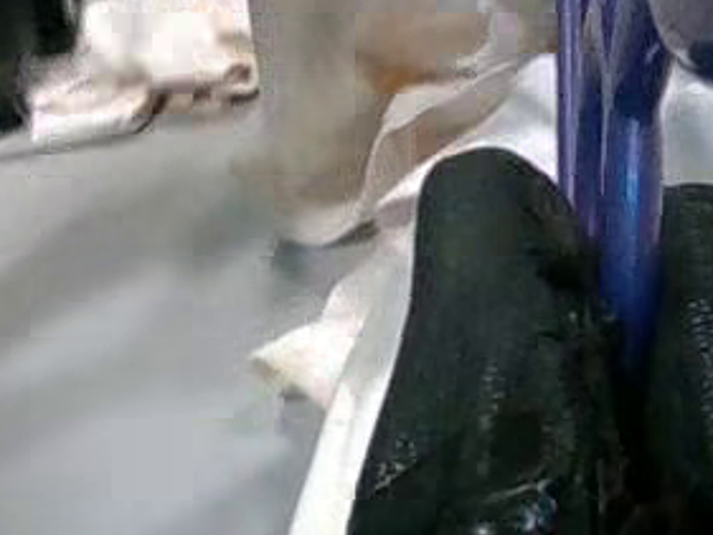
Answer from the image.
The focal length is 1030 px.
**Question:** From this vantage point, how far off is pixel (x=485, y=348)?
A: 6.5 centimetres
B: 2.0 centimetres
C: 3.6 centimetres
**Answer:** A

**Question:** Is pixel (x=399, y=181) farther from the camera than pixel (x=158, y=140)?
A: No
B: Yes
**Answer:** A

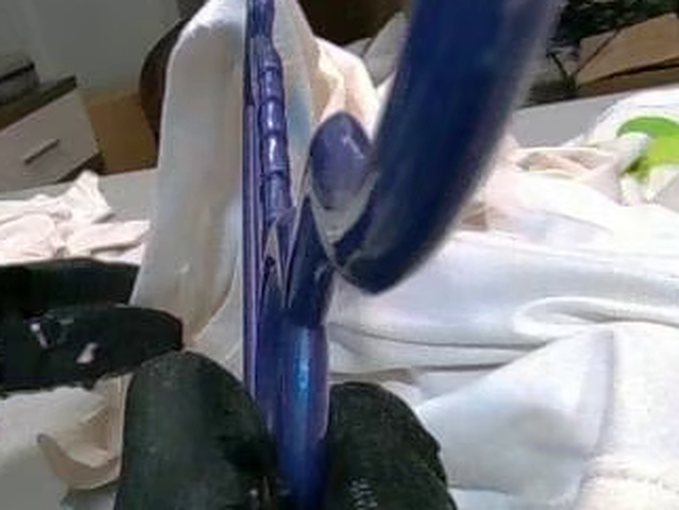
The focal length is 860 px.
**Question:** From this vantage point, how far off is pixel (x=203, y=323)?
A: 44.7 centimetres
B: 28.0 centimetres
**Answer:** B

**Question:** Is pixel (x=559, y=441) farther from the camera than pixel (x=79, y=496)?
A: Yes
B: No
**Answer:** B

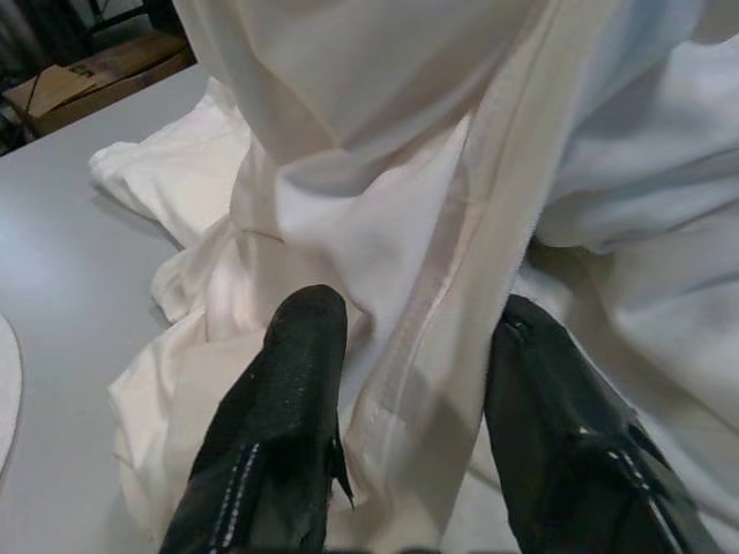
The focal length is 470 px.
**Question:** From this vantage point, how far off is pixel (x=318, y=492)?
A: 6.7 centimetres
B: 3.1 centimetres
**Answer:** A

